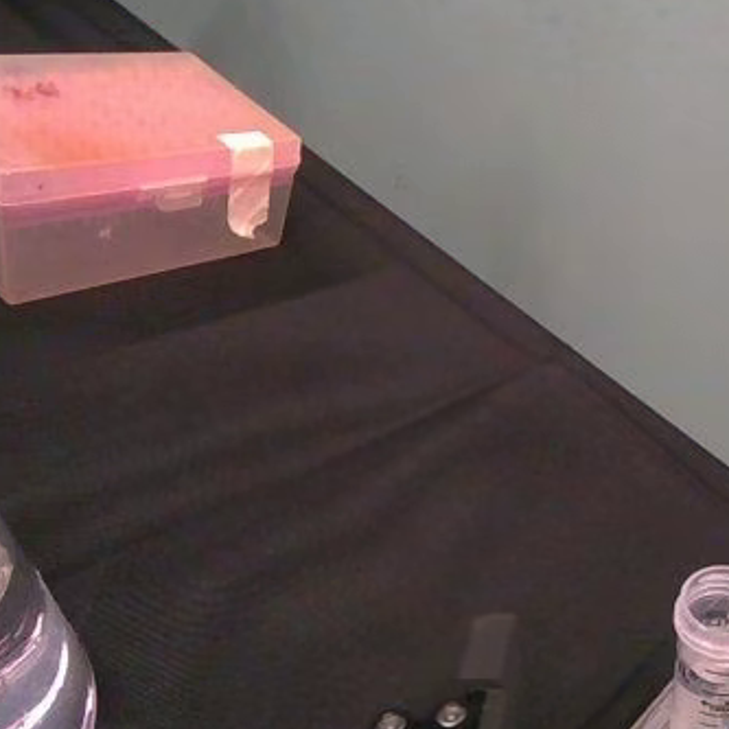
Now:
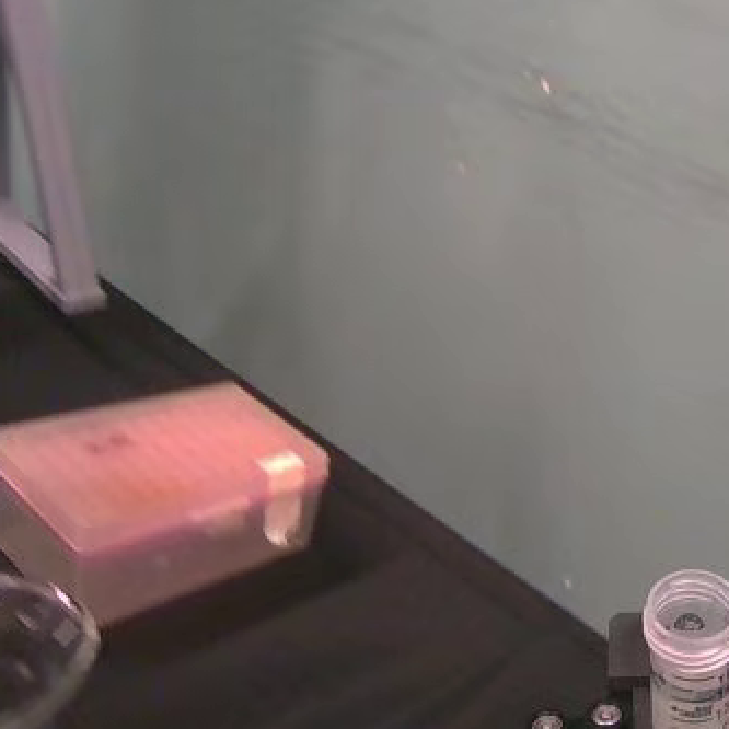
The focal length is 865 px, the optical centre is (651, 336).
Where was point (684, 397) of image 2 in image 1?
[696, 156]
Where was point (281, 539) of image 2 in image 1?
[247, 233]
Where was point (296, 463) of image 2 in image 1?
[264, 144]
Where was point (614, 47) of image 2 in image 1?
out of view
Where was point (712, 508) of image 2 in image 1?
[714, 279]
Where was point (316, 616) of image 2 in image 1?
[286, 318]
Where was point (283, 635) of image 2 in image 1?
[248, 334]
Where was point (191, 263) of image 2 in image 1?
out of view
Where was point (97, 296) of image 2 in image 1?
out of view
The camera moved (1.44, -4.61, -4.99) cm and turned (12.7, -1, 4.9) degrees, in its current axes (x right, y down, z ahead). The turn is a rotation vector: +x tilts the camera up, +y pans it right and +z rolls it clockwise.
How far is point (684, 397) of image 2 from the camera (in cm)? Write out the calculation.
In image 1: (696, 156)
Lens distortion: small
With the camera's turn undone = (696, 156) rotated by (-12.7, 1, -4.9) degrees = (703, 346)
Parallax in y = 346 − 397 = -51 px
Pixels from centre = 346 − 336 = 10 px
Depth = (focal length × move down − pixels from centre × move ahead) / parallax = (865 × (-4.61) − 10 × (-4.99)) / (-51) = (-3987.65 − (-49.9)) / (-51) = -3937.75 / (-51) = 77.2 cm
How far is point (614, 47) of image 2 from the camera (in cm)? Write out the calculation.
In image 1: out of view, so can't triangulate
Estimated depth ≈ 75.7 cm
